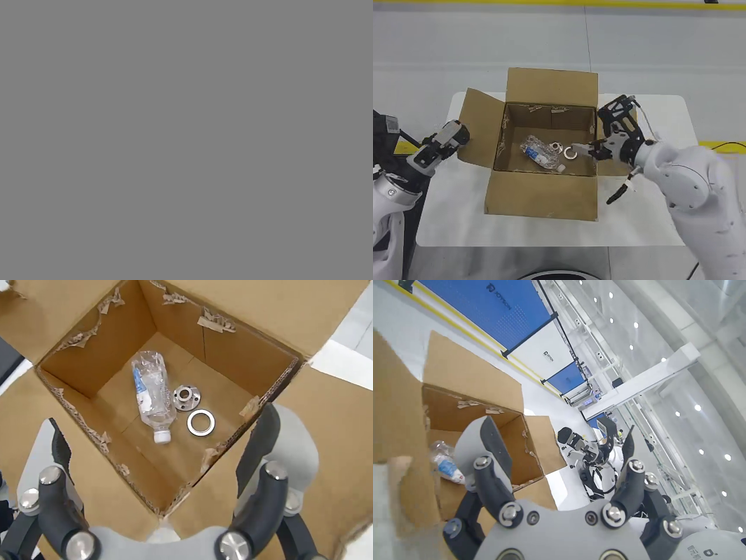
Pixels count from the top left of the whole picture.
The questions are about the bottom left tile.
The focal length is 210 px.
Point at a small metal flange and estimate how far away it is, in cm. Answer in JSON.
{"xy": [186, 396], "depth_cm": 41.0}
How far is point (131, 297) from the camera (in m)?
0.384
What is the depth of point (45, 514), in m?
0.067
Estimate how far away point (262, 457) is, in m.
0.080
